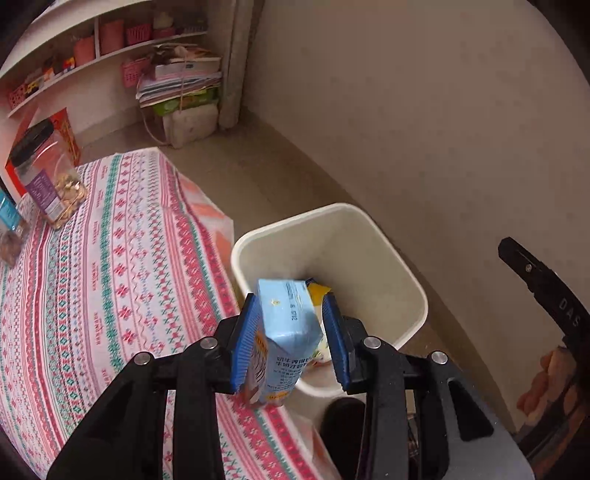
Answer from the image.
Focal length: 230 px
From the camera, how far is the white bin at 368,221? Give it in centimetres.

The white bin at 368,221 sits about 34.2 cm away.

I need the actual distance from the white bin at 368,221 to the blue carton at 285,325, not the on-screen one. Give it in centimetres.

They're about 27.8 cm apart.

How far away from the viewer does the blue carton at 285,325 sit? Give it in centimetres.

It's roughly 10.6 cm from the lens.

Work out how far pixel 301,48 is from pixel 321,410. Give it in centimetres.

They're about 96.5 cm apart.

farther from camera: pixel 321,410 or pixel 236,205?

Pixel 236,205.

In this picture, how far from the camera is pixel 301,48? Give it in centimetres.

Estimated at 50.4 cm.

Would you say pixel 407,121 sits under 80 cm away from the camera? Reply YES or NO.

YES

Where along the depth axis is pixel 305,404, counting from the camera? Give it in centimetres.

About 39.4 cm from the camera.

